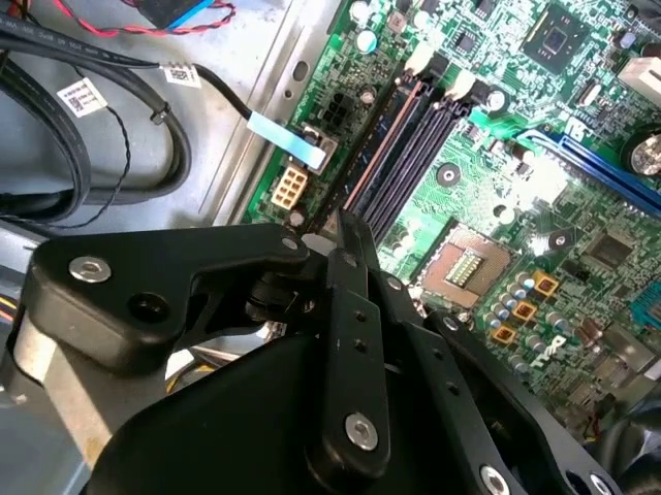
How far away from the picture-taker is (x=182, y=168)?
20.2 cm

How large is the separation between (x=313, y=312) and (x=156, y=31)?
0.483ft

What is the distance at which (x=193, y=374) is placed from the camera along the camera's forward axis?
0.244 m

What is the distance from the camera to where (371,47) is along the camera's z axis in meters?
0.170

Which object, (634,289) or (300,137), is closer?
(300,137)

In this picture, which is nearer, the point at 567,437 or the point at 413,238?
the point at 567,437

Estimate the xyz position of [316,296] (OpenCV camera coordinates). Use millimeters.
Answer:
(-3, 13, 104)

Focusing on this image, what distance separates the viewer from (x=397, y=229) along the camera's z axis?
0.212 meters

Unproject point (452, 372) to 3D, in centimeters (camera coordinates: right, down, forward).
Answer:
(2.6, 2.7, 8.6)

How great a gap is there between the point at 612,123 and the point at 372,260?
0.151m

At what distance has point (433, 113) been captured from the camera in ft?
0.599

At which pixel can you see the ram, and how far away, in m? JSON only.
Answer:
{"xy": [377, 155], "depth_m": 0.178}

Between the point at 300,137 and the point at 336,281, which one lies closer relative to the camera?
the point at 336,281

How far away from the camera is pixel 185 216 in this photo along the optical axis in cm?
21.7

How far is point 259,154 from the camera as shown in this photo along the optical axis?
0.203 m

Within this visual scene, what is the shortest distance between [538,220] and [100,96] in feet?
0.731

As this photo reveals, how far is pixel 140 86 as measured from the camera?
7.10 inches

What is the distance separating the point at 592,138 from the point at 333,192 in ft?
0.425
